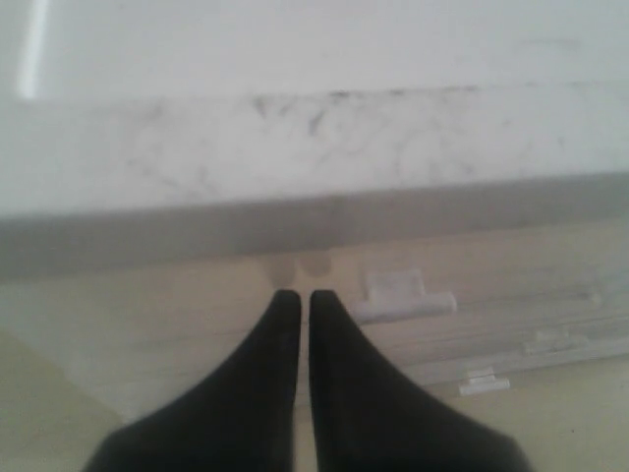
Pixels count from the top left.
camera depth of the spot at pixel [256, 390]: 2.8 in
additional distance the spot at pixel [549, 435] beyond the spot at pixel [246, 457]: 9.4 in
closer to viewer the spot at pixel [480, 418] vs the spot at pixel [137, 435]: the spot at pixel [137, 435]
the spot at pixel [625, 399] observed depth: 11.9 in
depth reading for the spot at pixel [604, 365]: 12.3 in
